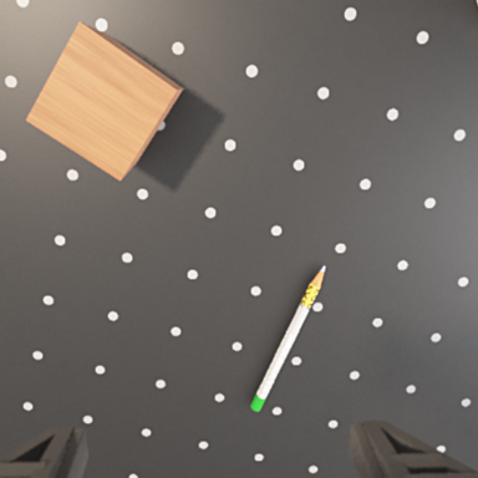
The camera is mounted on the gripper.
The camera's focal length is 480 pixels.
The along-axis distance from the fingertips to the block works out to 0.203 m.
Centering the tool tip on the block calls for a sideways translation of 0.061 m left.
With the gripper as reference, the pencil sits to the right.
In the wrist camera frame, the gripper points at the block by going up.
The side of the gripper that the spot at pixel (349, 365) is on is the right.
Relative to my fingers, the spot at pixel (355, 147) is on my right.
